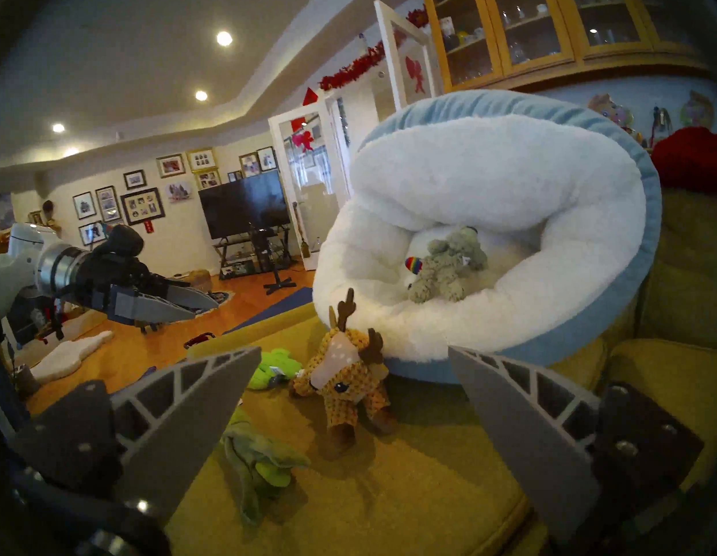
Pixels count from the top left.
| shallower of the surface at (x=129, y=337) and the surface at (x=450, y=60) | surface at (x=450, y=60) |
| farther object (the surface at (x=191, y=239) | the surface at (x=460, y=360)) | surface at (x=191, y=239) |
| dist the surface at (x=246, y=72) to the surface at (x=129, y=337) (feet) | 11.4 |
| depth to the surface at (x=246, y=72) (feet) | 10.2 |
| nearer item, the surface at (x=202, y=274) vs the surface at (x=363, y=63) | surface at (x=363, y=63) |
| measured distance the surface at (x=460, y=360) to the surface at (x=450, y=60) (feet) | 7.2 |
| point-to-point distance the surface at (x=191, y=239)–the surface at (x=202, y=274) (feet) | 5.5 |
